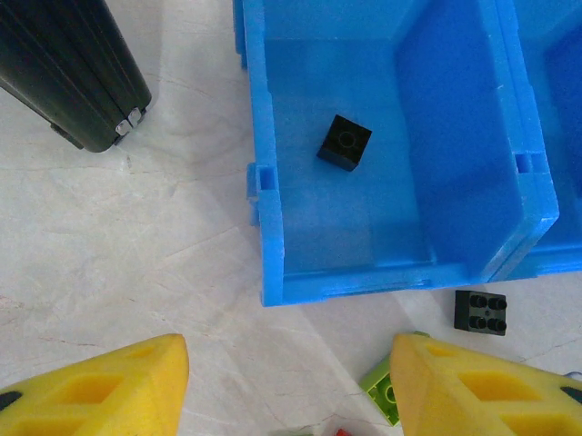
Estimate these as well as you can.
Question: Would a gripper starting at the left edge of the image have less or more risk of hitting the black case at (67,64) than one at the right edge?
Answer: more

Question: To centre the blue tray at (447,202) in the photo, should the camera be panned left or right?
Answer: right

